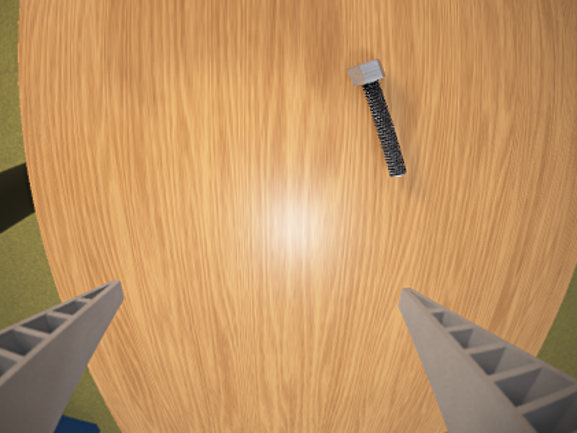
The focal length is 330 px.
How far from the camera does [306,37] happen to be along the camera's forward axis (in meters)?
0.175

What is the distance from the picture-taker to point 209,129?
191 mm

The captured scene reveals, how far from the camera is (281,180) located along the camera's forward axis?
0.206 metres

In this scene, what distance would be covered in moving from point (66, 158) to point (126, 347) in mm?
169

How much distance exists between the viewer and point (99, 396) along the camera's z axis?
56.02 inches

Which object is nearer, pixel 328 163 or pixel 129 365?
pixel 328 163

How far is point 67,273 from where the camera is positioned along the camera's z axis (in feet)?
0.728

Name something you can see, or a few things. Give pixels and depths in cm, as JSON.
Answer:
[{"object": "bolt", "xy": [380, 113], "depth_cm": 18.1}]

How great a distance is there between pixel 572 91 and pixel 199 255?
33.4 centimetres

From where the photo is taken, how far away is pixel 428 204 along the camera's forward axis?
8.60 inches

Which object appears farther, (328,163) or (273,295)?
(273,295)

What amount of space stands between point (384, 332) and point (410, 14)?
0.241 metres

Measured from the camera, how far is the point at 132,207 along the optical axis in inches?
8.10

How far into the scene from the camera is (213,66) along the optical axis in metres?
0.178

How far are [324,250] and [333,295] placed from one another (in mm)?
40

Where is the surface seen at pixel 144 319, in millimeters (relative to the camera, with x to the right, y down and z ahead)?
(-116, 85, 240)

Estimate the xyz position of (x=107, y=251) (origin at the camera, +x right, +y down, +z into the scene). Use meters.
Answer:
(-0.133, 0.027, 0.217)
